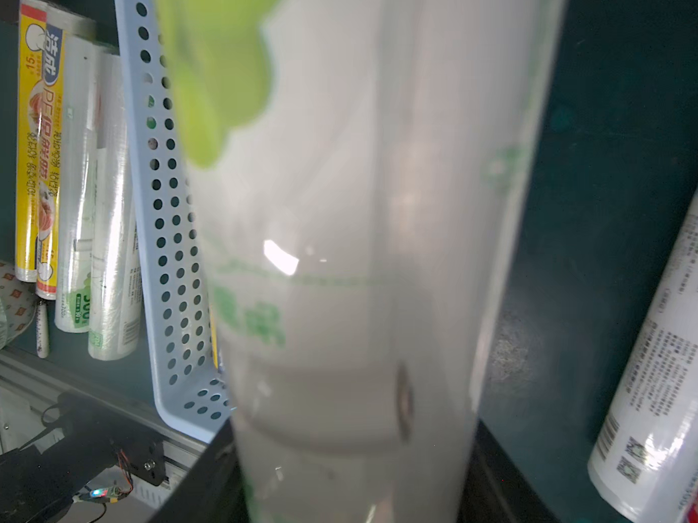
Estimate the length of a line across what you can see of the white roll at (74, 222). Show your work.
Physical size ~ 29.8 cm
Endpoints: (67, 332), (87, 40)
Size in the image = sqrt((87 - 67)**2 + (332 - 40)**2) = 293 px
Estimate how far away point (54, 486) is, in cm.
38.3
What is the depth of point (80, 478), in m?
0.410
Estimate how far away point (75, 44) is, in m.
0.308
